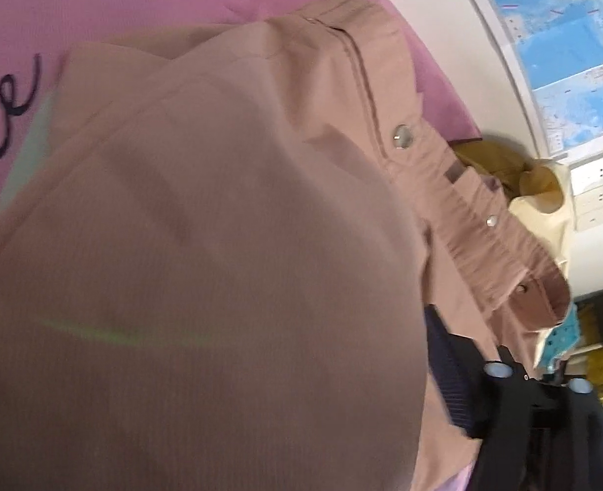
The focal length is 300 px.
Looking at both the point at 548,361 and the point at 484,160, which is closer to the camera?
the point at 484,160

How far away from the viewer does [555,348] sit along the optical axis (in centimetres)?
65.2

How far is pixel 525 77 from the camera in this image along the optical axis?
0.764ft

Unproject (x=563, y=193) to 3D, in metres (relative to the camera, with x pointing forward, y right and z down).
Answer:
(0.247, 0.295, -0.058)

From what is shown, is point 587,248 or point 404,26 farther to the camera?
point 587,248

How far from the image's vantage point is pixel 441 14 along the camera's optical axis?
0.204 meters

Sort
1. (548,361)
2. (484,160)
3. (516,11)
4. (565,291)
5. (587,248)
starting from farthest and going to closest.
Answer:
(548,361), (587,248), (484,160), (565,291), (516,11)

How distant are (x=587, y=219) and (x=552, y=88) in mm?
360

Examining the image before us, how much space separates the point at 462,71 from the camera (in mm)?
256

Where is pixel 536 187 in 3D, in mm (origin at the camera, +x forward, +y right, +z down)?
(288, 287, -70)

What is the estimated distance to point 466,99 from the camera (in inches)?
11.28

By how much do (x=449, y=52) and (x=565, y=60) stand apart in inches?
5.72

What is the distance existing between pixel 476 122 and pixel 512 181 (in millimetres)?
88

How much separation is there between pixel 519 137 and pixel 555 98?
82 millimetres

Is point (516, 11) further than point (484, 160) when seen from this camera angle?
No

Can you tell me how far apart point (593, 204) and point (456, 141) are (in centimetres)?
35.3

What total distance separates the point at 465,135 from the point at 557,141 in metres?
0.152

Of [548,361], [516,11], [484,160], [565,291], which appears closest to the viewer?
[516,11]

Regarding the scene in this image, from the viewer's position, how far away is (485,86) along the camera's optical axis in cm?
26.4

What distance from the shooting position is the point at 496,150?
12.30 inches

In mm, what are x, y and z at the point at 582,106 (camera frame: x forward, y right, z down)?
(227, 347, -176)

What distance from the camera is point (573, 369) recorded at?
785mm

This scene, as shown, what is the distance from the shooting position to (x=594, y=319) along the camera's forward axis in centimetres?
78.3
